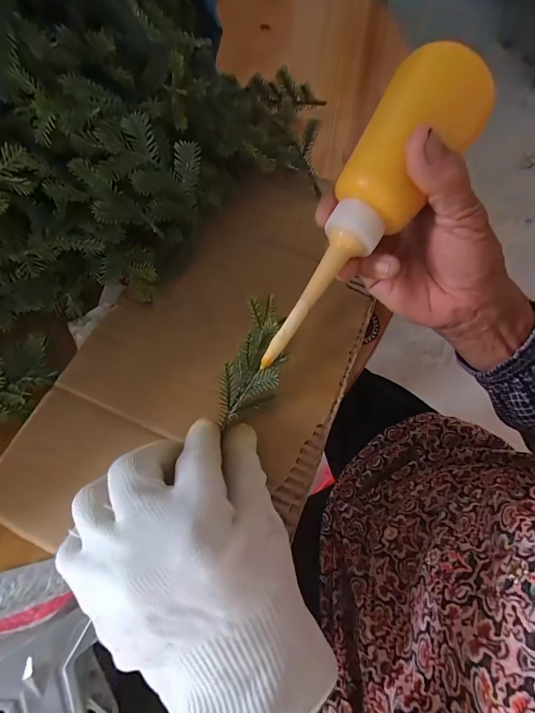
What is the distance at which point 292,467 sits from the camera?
209 mm

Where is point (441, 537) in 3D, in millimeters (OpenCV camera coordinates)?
(132, 137, 266)

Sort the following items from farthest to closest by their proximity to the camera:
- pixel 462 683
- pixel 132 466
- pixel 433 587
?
pixel 433 587 → pixel 462 683 → pixel 132 466

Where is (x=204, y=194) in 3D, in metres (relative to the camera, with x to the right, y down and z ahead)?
(-0.044, -0.112, 0.244)

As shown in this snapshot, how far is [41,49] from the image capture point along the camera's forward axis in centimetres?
18.0

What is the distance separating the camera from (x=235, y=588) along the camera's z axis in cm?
13.0

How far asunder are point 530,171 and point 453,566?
61.22 inches

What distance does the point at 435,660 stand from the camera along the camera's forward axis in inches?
8.42

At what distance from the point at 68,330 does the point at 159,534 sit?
0.170 meters

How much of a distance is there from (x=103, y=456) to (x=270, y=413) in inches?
4.00

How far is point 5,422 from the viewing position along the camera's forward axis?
8.21 inches

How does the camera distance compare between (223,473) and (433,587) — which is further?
(433,587)

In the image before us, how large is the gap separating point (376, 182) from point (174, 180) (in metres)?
0.126

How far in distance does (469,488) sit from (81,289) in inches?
13.64

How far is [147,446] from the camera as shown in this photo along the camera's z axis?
17.5 centimetres

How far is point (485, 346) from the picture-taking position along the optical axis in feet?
0.799

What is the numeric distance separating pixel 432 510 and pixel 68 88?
405 mm

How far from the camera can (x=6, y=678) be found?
0.556ft

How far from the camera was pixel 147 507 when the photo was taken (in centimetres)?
14.3

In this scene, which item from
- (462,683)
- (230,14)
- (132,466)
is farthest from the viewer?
(230,14)

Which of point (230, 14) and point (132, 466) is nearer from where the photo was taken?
point (132, 466)

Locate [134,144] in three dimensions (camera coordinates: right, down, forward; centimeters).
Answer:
(-7.5, -11.9, 19.9)
